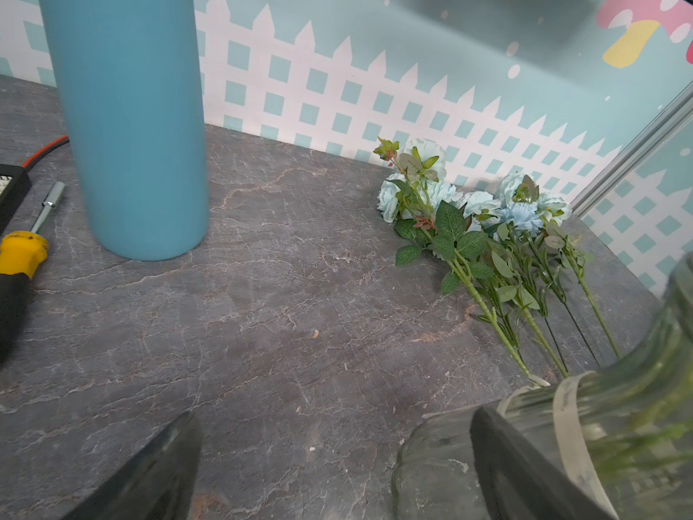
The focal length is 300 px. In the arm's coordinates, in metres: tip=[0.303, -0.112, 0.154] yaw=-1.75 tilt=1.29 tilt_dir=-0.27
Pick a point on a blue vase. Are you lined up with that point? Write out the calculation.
Blue vase: at (121, 45)
Going straight down, the gripper lands at: (265, 510)
Gap right in the image ≈ -0.134 m
Gap up in the image ≈ 0.160 m
Image right, in the arm's axes = (cos(yaw), sin(yaw)) = (cos(-1.75), sin(-1.75)) = (-0.178, -0.984)
Image up, in the arm's axes = (-sin(yaw), cos(yaw)) = (0.984, -0.178)
Move = gap right · image right + gap up · image up = -0.134 · (-0.178, -0.984) + 0.160 · (0.984, -0.178) = (0.181, 0.103) m
Goal = tip + move = (0.303, -0.112) + (0.181, 0.103) = (0.484, -0.009) m
Distance to move = √(0.181² + 0.103²) = 0.208 m
Lined up (within 0.02 m)? 0.208 ≥ 0.02, so no
